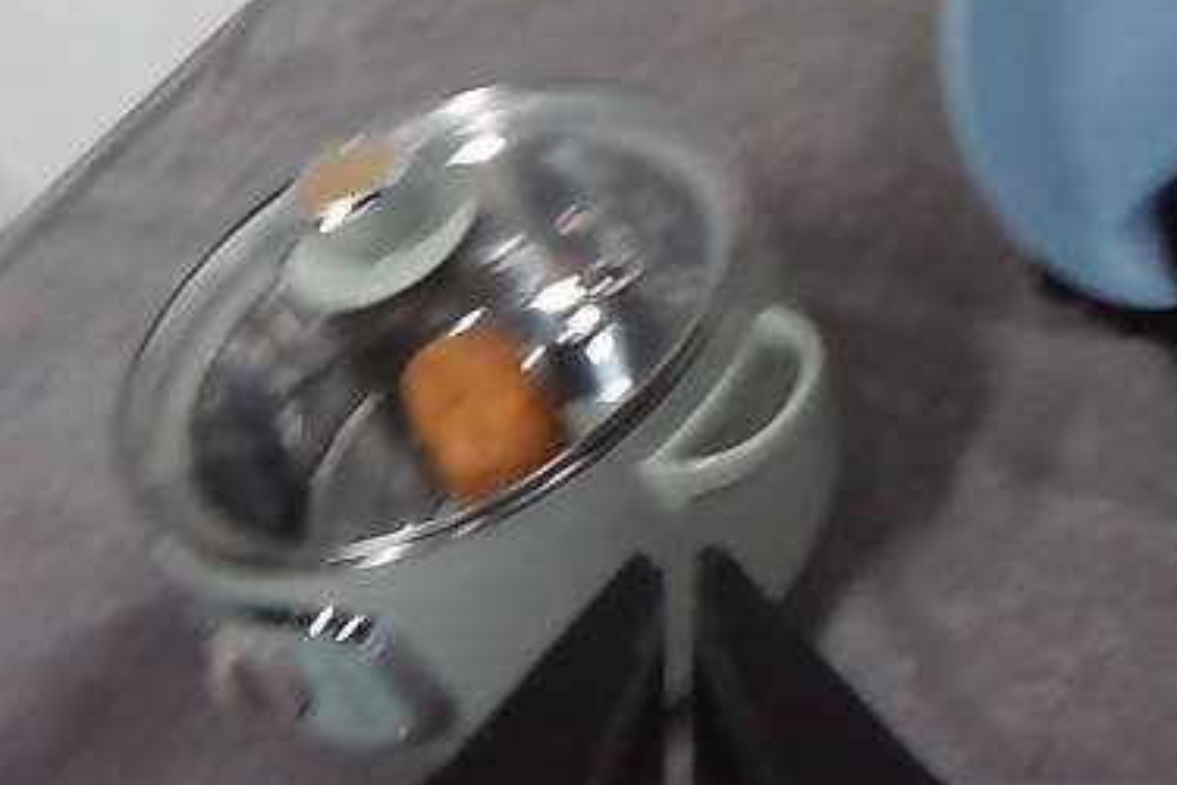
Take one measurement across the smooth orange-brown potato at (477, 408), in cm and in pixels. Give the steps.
True size ≈ 4.7 cm
Endpoints: (419, 438), (534, 380)
Apparent size = √((534 − 419)² + (438 − 380)²) = 129 px
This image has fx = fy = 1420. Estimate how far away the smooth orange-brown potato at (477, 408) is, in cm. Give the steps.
Depth = focal length × true size ÷ apparent size = 1420 × 4.7 ÷ 129 = 51.7 cm
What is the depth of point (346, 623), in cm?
43.2
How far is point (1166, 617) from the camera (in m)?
0.468
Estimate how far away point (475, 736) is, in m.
0.090
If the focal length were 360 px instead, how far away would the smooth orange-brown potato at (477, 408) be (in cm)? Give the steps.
Depth = focal length × true size ÷ apparent size = 360 × 4.7 ÷ 129 = 13.1 cm
